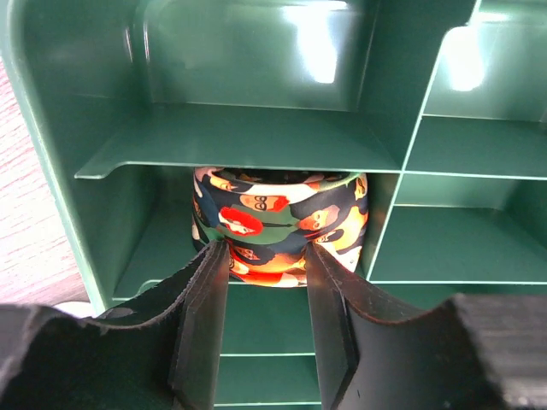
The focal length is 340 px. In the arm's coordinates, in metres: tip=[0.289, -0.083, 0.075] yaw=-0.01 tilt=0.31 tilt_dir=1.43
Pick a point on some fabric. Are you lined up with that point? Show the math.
Fabric: pixel (267, 213)
Spot straight below the gripper: (266, 247)
Gap right in the image: about 0.000 m
Gap up in the image: about 0.028 m
Image right, in the arm's axes = (cos(yaw), sin(yaw)) = (cos(-0.01), sin(-0.01)) = (1.000, -0.010)
Image up, in the arm's axes = (-sin(yaw), cos(yaw)) = (0.010, 1.000)
Move = gap right * image right + gap up * image up = 0.000 * (1.000, -0.010) + 0.028 * (0.010, 1.000) = (0.000, 0.028) m
Goal = tip + move = (0.289, -0.083) + (0.000, 0.028) = (0.289, -0.055) m
Distance to move = sqrt(0.000^2 + 0.028^2) = 0.028 m
Lined up (within 0.02 m)? 0.028 >= 0.02, so no
